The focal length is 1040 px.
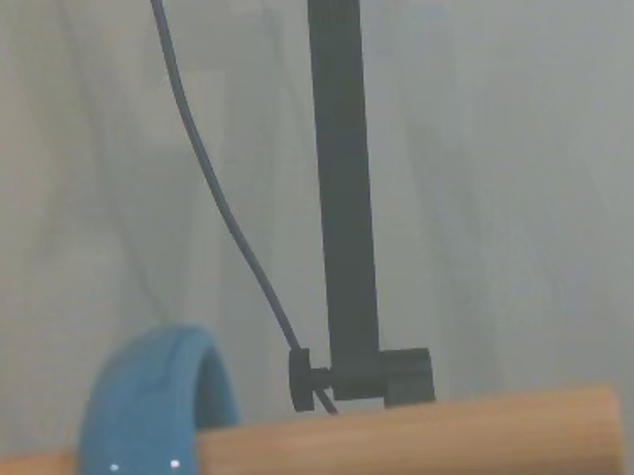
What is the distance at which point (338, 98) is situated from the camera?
0.527 m

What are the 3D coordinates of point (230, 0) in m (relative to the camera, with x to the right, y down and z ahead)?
(-0.053, -0.144, 0.639)

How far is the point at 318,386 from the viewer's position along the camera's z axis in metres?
0.558

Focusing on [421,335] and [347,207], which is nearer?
[347,207]

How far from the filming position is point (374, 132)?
66.4cm

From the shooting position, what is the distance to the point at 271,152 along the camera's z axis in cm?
66.4

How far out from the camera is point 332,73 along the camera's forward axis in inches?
20.66

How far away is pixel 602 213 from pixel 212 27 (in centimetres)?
27.5

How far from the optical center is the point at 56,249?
2.243ft

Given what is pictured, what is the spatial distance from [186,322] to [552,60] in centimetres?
29.0

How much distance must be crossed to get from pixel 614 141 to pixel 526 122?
0.185ft

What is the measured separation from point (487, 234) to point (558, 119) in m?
0.086

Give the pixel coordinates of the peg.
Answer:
[323,460]

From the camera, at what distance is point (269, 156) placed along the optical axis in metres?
0.665

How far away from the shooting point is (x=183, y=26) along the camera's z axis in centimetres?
64.4

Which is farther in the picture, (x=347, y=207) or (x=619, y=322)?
(x=619, y=322)

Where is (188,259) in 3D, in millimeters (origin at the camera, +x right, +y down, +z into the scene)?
(-85, 15, 684)

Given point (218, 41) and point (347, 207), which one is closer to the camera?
point (347, 207)
